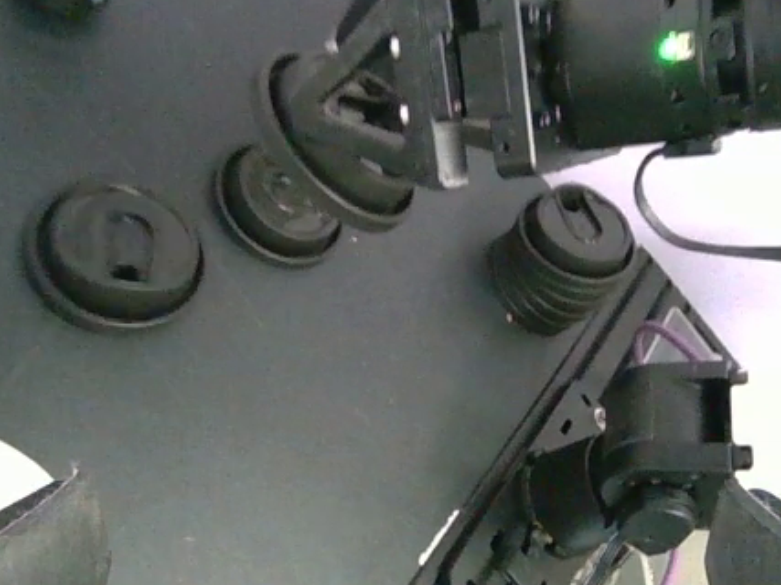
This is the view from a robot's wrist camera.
### Facing the same way as the lens, would the black lid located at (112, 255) be off to your left or right?
Left

### If the left and right halves of the photo were swapped, would the black lid end up in the right half?
Yes

